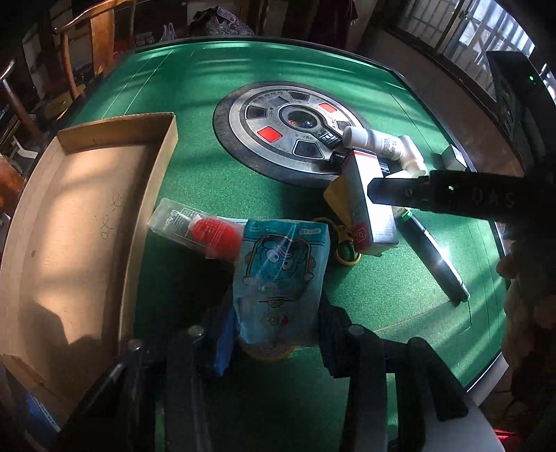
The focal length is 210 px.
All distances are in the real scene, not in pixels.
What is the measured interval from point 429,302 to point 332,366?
0.19m

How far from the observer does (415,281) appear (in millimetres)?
189

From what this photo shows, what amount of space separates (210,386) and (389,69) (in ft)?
2.84

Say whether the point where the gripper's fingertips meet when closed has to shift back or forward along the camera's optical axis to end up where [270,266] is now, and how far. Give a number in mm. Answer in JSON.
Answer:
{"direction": "back", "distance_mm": 20}

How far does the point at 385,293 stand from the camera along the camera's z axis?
0.586 ft

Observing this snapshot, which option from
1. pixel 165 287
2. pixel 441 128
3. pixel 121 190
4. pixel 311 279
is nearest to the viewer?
pixel 311 279

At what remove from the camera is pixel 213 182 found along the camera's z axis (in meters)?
0.20

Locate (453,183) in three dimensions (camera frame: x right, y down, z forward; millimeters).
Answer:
(79, -23, 69)

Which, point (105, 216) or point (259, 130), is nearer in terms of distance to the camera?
point (105, 216)

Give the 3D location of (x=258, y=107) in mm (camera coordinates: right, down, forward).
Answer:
(-25, -172, 253)

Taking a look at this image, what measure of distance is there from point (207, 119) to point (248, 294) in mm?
230

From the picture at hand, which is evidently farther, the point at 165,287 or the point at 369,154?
the point at 369,154

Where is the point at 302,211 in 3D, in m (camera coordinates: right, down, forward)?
(0.024, -0.021, 0.198)

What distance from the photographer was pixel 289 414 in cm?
12.4

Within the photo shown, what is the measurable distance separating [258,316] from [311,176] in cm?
16.2

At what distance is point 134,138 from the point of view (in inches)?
7.61

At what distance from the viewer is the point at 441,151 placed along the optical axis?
0.32m

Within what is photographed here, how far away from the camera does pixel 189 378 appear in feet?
0.16

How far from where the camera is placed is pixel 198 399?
4.3cm

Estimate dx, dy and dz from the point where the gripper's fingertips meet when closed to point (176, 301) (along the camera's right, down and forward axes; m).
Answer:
(-0.077, 0.018, 0.016)

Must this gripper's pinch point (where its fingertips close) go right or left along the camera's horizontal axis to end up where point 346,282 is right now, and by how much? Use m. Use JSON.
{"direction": "right", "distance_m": 0.062}

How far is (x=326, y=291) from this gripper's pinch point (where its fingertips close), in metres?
0.06

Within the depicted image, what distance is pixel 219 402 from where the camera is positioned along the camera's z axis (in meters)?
0.12

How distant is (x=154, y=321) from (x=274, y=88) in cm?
34.2

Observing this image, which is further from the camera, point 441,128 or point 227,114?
point 441,128

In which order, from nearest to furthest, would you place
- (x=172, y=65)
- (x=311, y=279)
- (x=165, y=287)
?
1. (x=311, y=279)
2. (x=165, y=287)
3. (x=172, y=65)

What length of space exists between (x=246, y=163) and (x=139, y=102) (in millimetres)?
227
